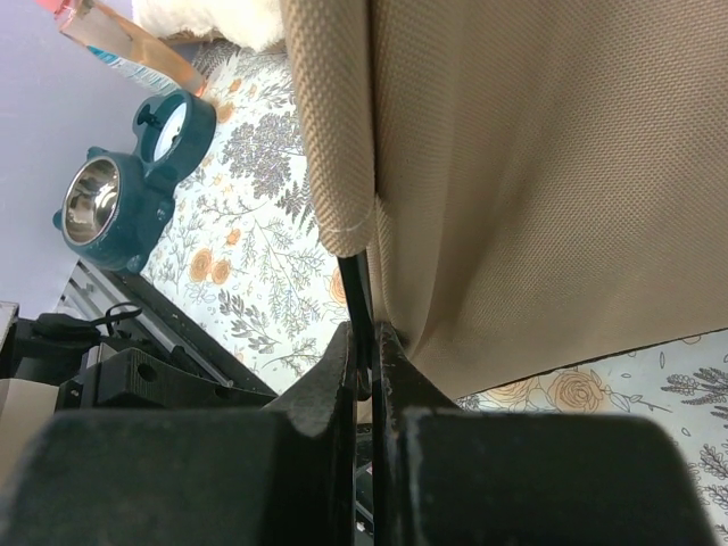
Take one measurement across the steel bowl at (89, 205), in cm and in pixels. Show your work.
Actual size ≈ 11.5 cm
Edge pixels: (84, 244), (97, 157)
Size in the image = √((97 - 84)² + (244 - 157)²) = 88 px
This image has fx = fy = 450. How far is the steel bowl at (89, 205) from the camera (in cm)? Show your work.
Distance from the camera = focal length × actual size / size in the image = 450 × 11.5 / 88 = 58.8 cm
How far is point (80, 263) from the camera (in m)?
0.688
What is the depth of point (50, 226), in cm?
64.9
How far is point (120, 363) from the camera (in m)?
0.156
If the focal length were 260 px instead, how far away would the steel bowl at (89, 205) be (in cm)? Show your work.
Distance from the camera = focal length × actual size / size in the image = 260 × 11.5 / 88 = 34.0 cm
